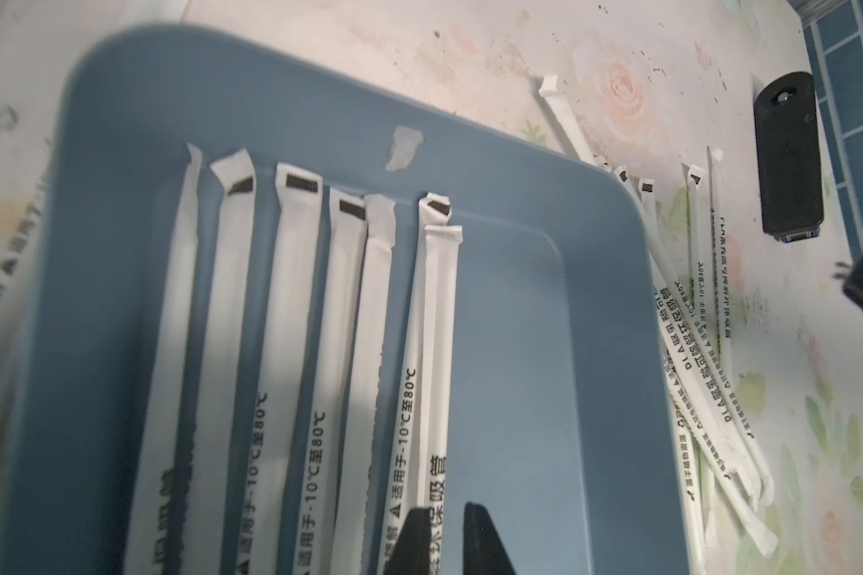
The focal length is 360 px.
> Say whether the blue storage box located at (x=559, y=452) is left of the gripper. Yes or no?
no
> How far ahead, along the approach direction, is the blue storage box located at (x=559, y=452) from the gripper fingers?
5.5 cm
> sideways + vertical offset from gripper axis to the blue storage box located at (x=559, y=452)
right: 5.1 cm; down: 4.0 cm
